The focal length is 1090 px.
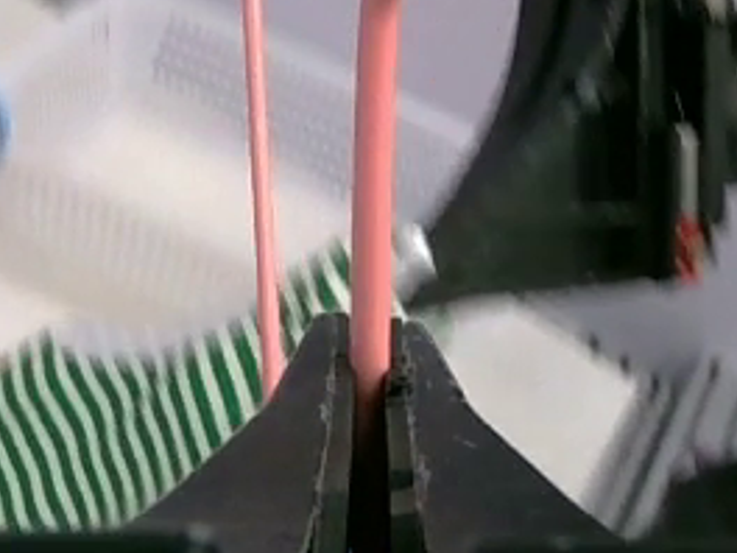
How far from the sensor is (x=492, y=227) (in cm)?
32.4

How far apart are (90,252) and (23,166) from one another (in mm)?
78

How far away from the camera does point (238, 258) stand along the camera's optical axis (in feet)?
2.663

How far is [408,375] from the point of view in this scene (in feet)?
0.407

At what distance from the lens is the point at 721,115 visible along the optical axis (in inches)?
12.89

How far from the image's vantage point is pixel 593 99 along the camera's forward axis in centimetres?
32.7

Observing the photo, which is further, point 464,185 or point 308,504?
point 464,185

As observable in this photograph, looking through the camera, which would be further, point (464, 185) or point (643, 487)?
point (643, 487)

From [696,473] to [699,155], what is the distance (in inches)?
13.54

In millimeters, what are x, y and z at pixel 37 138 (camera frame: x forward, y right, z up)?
(768, -233, 98)

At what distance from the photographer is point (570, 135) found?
328mm

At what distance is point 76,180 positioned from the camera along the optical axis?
0.804 m

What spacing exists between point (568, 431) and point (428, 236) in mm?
521

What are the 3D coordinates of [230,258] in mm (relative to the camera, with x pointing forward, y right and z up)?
(809, -102, 14)

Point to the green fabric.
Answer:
(57, 439)

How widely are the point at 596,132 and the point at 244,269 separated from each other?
0.504 meters

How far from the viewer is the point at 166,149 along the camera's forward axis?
0.880 meters
